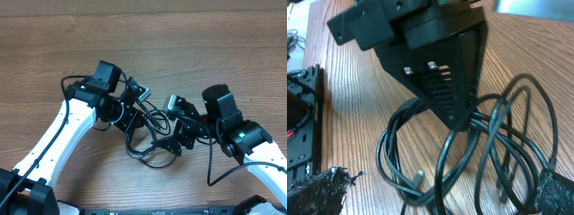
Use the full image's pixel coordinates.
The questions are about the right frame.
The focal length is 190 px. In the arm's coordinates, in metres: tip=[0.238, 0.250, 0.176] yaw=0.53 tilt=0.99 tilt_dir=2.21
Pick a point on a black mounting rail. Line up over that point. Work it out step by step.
Black mounting rail: pixel (298, 146)
Where the gripper would land: (466, 208)
Offset right in the picture ≈ -0.280 m
Offset up in the picture ≈ 0.092 m
Picture right, in the arm's axes = (cos(yaw), sin(yaw)) = (cos(0.53), sin(0.53)) = (0.863, 0.506)
Picture up, in the arm's axes = (-sin(yaw), cos(yaw)) = (-0.506, 0.863)
Move = offset right · picture right + offset up · picture up = -0.280 · (0.863, 0.506) + 0.092 · (-0.506, 0.863) = (-0.288, -0.062) m
Target = tip + move = (0.238, 0.250) + (-0.288, -0.062) = (-0.050, 0.188) m
Distance to move = √((-0.288)² + (-0.062)²) = 0.295 m
Lined up before moving (within 0.02 m)? 0.295 ≥ 0.02, so no
